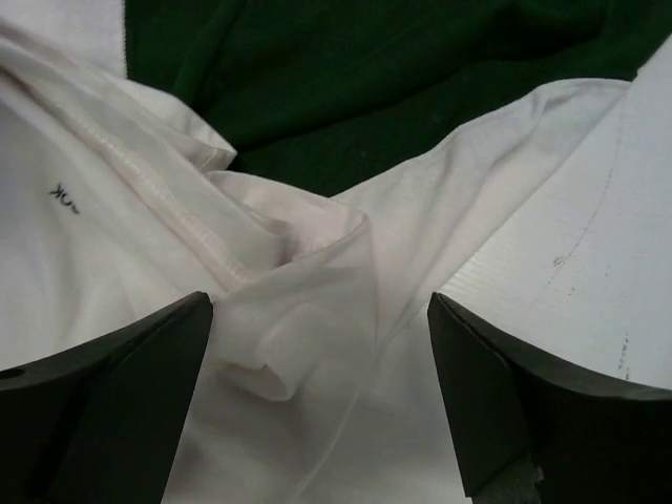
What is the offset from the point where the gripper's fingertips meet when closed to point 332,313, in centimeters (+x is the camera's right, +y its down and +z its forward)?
(0.5, 0.7, 3.0)

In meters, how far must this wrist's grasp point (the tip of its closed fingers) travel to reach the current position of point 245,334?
0.038

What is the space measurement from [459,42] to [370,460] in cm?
19.2

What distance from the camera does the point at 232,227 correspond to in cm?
16.7

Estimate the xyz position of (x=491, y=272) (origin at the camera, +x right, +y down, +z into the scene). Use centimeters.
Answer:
(7.2, 0.7, 18.9)

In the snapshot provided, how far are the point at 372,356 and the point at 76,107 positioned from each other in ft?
0.532

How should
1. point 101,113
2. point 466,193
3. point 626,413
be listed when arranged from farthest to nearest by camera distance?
1. point 466,193
2. point 101,113
3. point 626,413

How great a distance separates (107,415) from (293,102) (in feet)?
0.496

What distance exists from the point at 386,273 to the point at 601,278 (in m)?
0.099

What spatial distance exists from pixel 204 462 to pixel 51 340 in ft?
0.309

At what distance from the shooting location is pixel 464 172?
19.0cm

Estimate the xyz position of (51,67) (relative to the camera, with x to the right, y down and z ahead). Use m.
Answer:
(-0.112, -0.075, 0.159)

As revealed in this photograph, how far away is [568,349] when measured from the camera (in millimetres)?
187

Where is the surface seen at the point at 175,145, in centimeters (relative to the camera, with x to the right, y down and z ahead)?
(-6.8, -4.8, 17.3)

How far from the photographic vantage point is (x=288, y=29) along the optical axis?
0.616ft

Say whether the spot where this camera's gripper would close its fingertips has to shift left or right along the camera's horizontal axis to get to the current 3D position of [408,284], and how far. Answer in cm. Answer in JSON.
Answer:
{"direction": "right", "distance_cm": 4.0}

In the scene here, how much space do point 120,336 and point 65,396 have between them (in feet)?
0.099

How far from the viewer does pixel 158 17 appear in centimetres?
18.9

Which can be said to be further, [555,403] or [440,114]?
[440,114]

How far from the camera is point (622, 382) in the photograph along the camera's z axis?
0.073 m

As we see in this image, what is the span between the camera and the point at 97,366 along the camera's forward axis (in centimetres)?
8.0

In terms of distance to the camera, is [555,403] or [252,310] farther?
[252,310]

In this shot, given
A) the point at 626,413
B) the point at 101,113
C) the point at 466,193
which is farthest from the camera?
the point at 466,193

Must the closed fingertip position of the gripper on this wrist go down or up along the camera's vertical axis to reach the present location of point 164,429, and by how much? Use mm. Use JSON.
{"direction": "down", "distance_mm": 30}

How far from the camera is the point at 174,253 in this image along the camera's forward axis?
0.169 m

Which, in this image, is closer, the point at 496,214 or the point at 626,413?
the point at 626,413

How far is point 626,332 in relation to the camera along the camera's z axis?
18.6 cm
